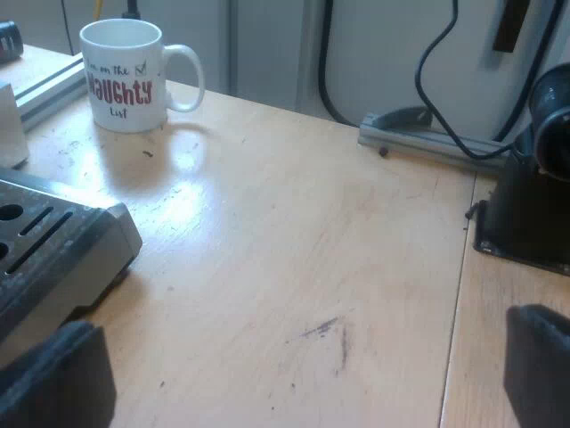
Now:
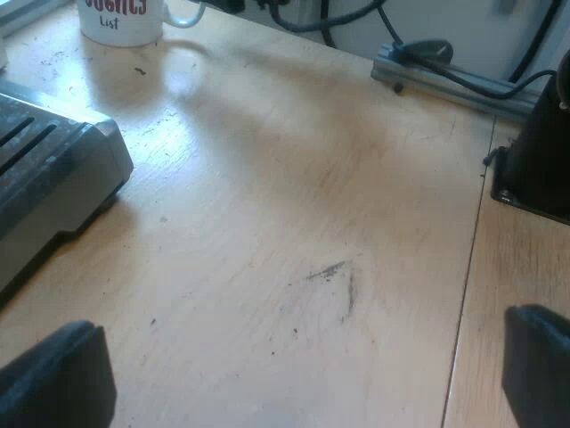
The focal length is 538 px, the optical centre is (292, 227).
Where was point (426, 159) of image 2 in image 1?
[411, 216]
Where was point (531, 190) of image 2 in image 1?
[509, 240]
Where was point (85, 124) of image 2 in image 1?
[99, 209]
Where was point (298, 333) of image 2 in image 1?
[296, 388]
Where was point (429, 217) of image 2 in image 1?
[416, 270]
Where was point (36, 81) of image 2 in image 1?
[54, 170]
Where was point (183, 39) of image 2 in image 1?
[187, 122]
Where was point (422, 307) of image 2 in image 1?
[411, 356]
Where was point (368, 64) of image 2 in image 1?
[354, 132]
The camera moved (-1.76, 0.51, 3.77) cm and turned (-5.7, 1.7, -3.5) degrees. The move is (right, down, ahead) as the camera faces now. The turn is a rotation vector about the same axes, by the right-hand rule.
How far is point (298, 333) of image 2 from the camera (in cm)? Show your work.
Same point in image 1: (296, 388)
Lens distortion: small
Without the rotation = (296, 388) rotated by (5.7, -1.7, 3.5) degrees = (272, 331)
Shift in x = 272 − 298 = -26 px
Pixels from centre = 272 − 292 = -20 px
Depth = (focal length × move right − pixels from centre × move ahead) / shift = (538 × (-1.76) − (-20) × 3.77) / (-26) = (-946.88 − (-75.4)) / (-26) = -871.48 / (-26) = 33.5 cm
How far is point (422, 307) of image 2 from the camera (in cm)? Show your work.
Same point in image 1: (411, 356)
Lens distortion: small
Without the rotation = (411, 356) rotated by (5.7, -1.7, 3.5) degrees = (386, 306)
Shift in x = 386 − 422 = -36 px
Pixels from centre = 386 − 292 = 94 px
Depth = (focal length × move right − pixels from centre × move ahead) / shift = (538 × (-1.76) − 94 × 3.77) / (-36) = (-946.88 − 354.38) / (-36) = -1301.26 / (-36) = 36.1 cm
